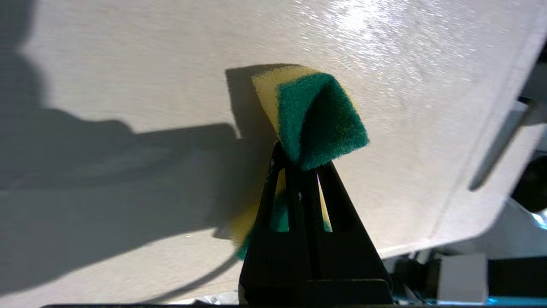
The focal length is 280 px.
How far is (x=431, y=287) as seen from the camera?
50.8cm

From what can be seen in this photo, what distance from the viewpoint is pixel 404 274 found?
1.805 ft

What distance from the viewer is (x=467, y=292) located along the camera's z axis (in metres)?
0.463

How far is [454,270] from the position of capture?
1.626ft

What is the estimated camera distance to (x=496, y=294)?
1.453 feet

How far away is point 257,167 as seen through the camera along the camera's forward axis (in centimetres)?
16.2

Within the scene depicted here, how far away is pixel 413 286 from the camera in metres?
0.534

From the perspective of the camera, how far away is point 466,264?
19.37 inches

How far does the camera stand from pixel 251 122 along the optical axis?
14.9cm
